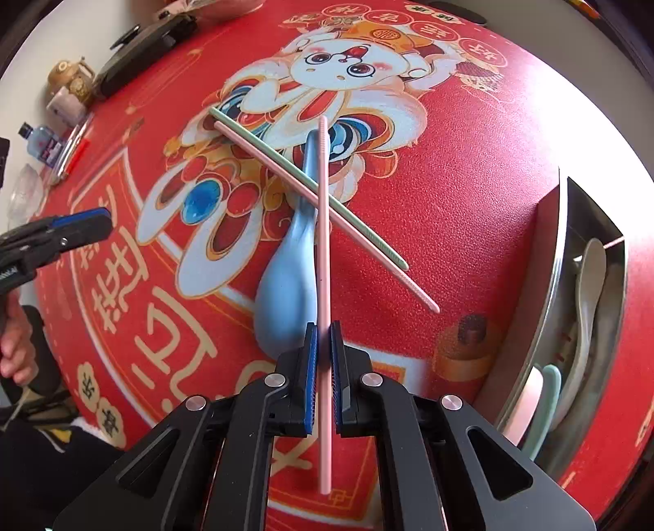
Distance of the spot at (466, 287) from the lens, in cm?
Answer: Around 13cm.
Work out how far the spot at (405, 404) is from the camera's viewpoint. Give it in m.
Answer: Looks like 0.07m.
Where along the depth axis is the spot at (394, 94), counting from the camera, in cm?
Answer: Close to 17cm.
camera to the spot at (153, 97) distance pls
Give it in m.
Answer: Maybe 0.23m.
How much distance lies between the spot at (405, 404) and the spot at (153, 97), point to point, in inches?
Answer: Somewhere around 17in.
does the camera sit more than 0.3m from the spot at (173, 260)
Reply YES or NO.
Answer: NO
